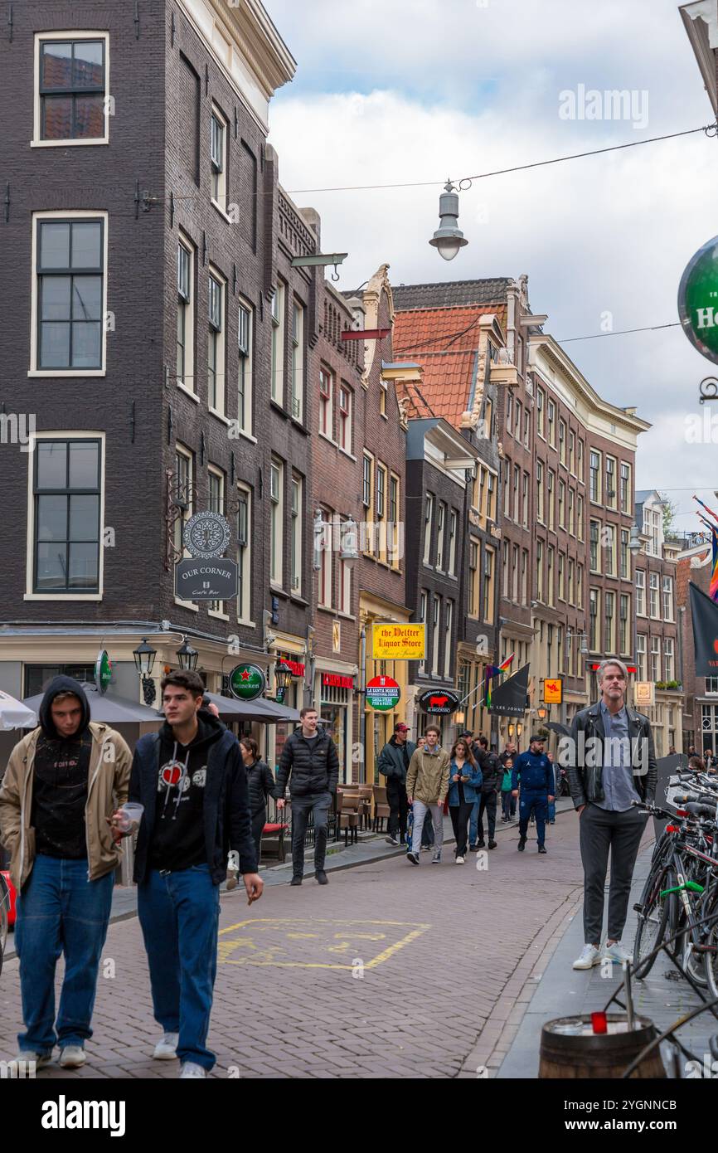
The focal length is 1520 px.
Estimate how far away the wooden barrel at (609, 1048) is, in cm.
452.0
